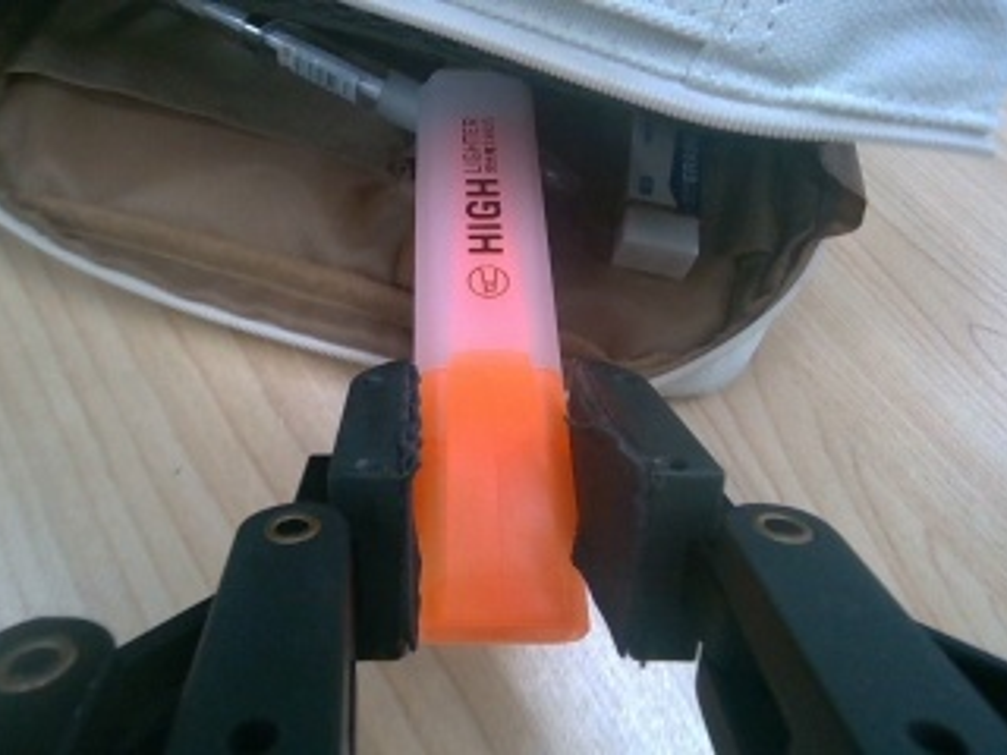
Prompt: I'm about to grab the orange highlighter at (x=495, y=511). How wide is it (inches)?
Response: 0.8 inches

